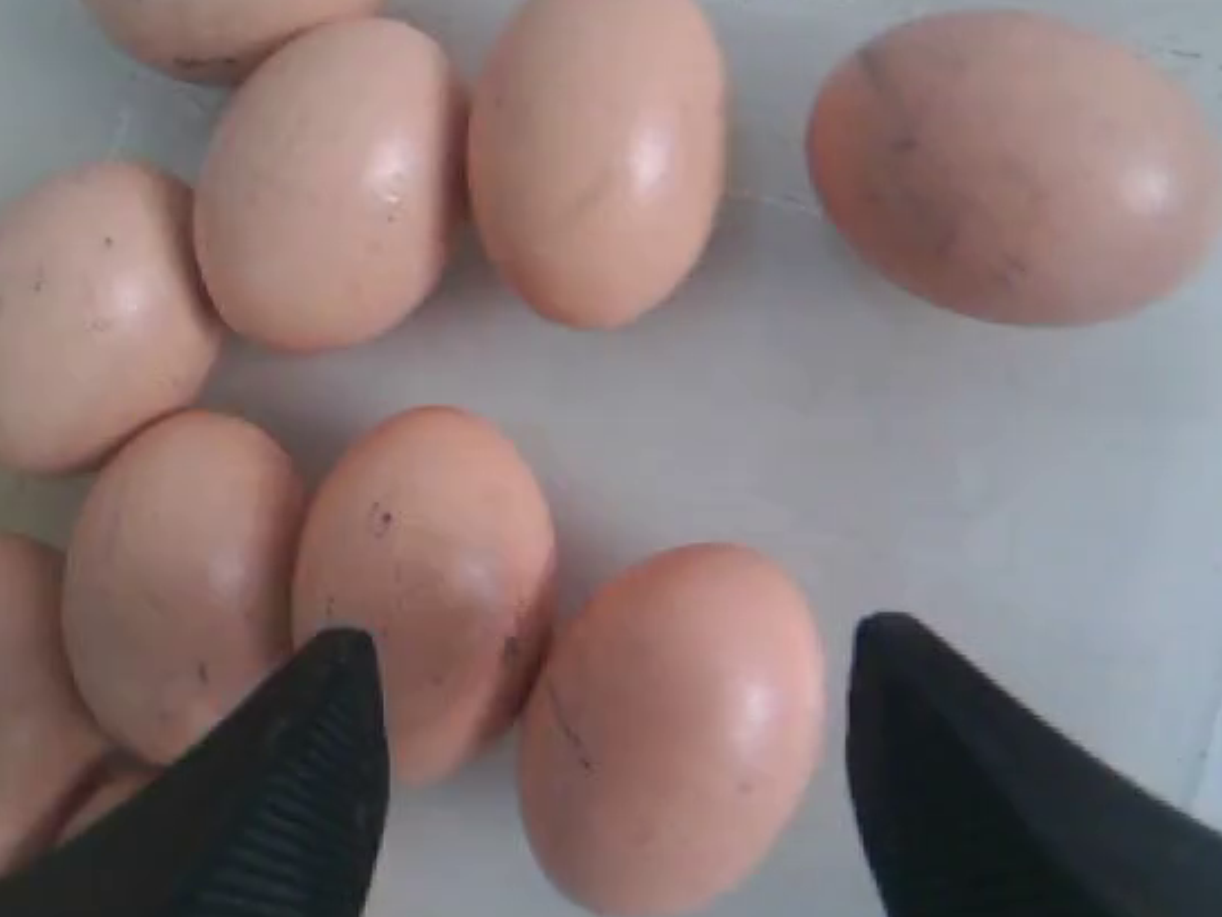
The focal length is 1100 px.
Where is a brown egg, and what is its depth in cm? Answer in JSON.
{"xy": [1010, 164], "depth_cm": 14.8}
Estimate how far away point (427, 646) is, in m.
0.161
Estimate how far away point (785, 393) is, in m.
0.198
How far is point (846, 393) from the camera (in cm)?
19.6
